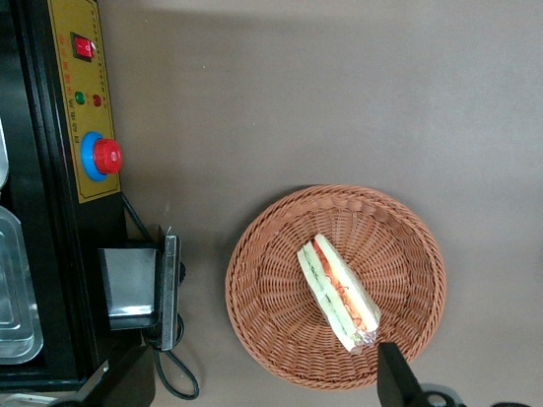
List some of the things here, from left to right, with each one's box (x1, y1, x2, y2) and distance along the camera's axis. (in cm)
- clear plastic container: [0, 207, 43, 365]; 43.7 cm
- clear plastic container: [0, 119, 9, 188]; 38.0 cm
- brown wicker basket: [226, 185, 445, 389]; 55.8 cm
- wrapped sandwich: [298, 234, 380, 354]; 45.1 cm

